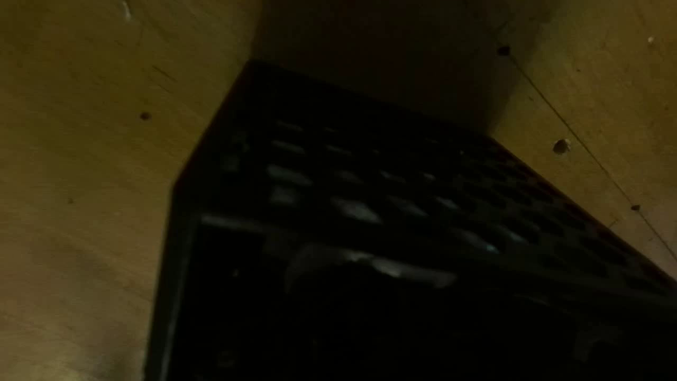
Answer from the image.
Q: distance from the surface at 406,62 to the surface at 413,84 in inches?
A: Approximately 0.5 inches
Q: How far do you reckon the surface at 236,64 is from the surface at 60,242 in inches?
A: Approximately 5.8 inches
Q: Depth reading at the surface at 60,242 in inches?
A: Approximately 8.7 inches
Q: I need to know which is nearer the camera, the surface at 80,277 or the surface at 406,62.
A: The surface at 406,62
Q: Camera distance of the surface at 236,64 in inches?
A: Approximately 7.2 inches
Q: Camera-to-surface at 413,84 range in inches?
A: Approximately 7.6 inches
